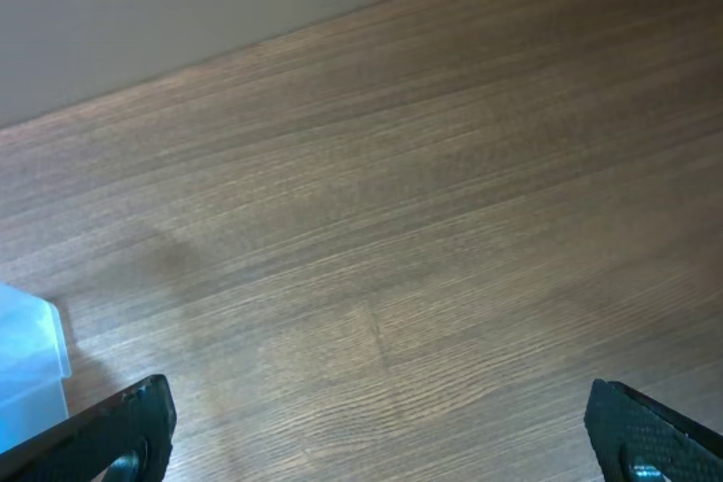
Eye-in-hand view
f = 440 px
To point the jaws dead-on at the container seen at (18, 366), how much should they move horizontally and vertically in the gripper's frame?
It's 24.2 cm left and 11.9 cm down in the gripper's frame.
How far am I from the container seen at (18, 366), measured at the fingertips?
Around 30.6 cm, I'd say.
